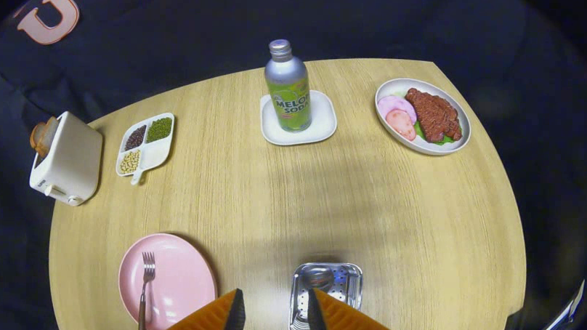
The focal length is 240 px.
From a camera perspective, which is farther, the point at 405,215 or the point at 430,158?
the point at 430,158

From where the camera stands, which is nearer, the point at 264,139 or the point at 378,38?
the point at 264,139

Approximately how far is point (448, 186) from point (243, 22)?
573mm

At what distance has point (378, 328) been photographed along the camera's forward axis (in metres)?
0.08

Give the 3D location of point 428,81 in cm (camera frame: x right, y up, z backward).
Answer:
(31.5, 23.8, -46.3)

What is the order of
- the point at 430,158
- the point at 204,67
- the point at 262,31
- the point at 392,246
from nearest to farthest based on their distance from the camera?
the point at 392,246
the point at 430,158
the point at 262,31
the point at 204,67

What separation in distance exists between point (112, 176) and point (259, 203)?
38.4 cm

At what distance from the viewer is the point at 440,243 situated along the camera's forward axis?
29.2cm

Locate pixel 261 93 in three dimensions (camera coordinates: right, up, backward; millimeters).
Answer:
(-66, 178, -489)

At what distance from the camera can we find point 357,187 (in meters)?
0.35

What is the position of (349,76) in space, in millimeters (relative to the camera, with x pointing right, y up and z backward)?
(123, 224, -479)

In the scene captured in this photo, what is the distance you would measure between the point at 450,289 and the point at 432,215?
137mm

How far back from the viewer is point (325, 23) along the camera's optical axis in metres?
0.47

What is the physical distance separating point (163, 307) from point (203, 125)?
1.334 feet

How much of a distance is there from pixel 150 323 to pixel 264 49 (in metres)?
0.73

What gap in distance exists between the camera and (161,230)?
1.172ft

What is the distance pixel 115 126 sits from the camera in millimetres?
535

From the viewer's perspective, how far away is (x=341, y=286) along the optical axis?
0.25m

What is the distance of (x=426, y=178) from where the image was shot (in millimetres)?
346

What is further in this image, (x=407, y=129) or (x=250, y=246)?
(x=407, y=129)

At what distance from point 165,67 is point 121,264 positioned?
1.948ft

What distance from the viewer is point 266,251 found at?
319 millimetres

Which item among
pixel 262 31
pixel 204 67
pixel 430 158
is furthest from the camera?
pixel 204 67
